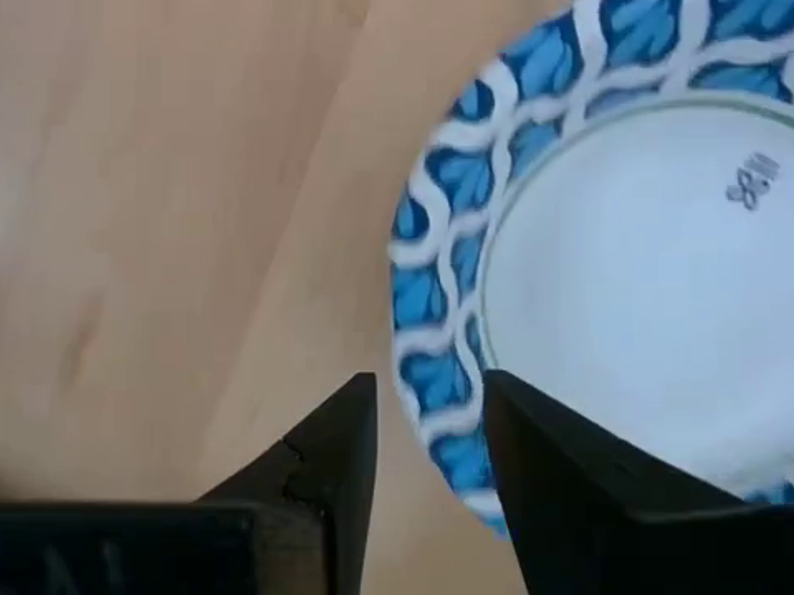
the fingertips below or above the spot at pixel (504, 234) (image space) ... below
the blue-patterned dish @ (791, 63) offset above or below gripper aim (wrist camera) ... up by 66 mm
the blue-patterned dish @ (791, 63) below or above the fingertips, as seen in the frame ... above
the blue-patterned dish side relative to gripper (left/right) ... right
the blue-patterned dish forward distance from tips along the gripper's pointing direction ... 62 mm
